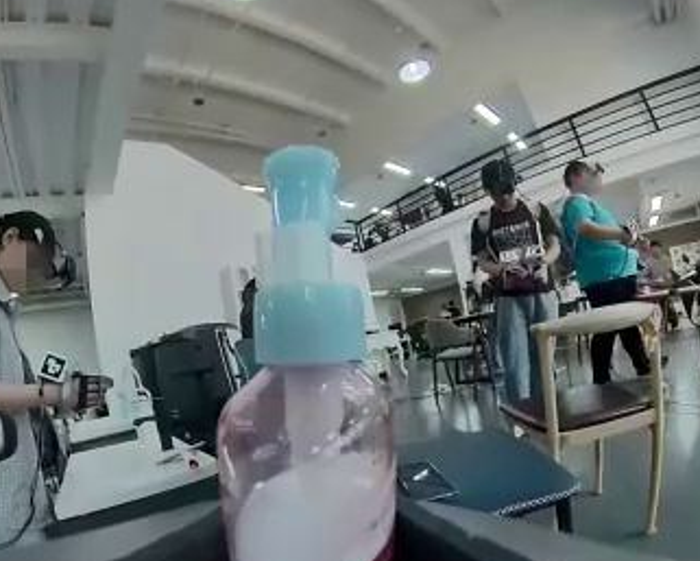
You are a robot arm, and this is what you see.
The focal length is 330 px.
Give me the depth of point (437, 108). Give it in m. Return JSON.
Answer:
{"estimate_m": 6.87}
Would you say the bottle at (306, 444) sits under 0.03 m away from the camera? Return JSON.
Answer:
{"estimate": false}
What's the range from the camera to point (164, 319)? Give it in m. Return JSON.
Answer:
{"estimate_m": 2.76}
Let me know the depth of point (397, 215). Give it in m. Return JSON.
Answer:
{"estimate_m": 7.55}
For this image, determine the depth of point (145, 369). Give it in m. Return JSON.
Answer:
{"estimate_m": 2.33}
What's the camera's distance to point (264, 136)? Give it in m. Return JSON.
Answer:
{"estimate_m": 7.16}
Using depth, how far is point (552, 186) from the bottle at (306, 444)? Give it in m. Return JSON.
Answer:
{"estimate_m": 5.89}
